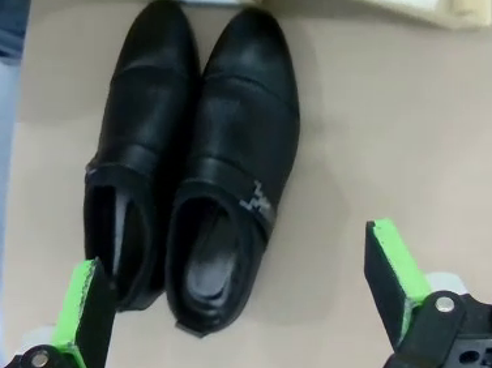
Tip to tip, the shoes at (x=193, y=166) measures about 0.27 meters.
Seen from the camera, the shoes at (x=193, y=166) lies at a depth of 0.35 meters.
